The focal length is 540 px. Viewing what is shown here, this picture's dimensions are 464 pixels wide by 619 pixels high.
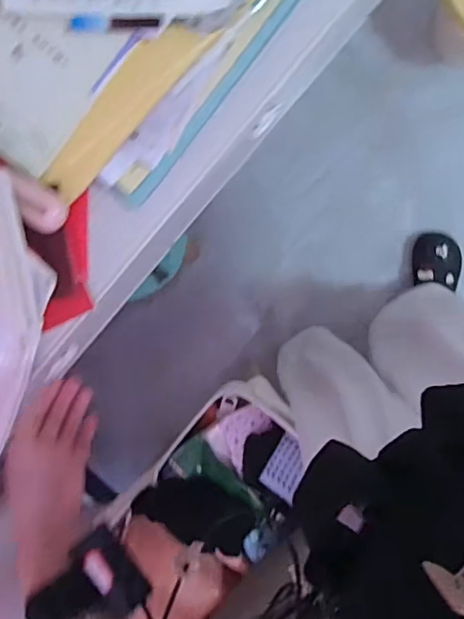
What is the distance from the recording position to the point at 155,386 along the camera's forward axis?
1.54m

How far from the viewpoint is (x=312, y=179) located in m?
1.27

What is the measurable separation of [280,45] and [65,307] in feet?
1.31

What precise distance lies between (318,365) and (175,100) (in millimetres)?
550

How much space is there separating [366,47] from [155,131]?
0.82 meters

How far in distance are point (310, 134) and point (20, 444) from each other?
3.206 ft

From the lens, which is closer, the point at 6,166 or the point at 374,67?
the point at 6,166

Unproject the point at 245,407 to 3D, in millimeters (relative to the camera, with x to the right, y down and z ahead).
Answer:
(26, 167, 954)

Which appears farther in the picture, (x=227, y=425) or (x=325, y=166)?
(x=325, y=166)

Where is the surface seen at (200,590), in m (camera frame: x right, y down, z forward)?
(-0.051, 0.471, 0.965)

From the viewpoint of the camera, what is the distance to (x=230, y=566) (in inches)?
37.84

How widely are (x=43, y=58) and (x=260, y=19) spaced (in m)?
0.24

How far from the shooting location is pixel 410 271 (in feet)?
4.34

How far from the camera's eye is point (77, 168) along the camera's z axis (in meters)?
0.61

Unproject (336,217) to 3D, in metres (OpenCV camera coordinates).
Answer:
(0.258, -0.227, 1.301)

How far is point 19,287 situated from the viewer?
59.4 centimetres

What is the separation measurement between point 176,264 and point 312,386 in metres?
0.47

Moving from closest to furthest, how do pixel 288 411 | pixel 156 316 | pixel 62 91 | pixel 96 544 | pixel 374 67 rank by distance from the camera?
pixel 96 544 < pixel 62 91 < pixel 288 411 < pixel 374 67 < pixel 156 316

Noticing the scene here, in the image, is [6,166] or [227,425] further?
[227,425]

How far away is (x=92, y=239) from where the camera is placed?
64.7cm

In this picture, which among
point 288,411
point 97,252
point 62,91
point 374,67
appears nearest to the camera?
point 62,91

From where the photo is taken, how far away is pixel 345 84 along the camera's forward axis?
121.9 cm

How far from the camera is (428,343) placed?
78.4 centimetres
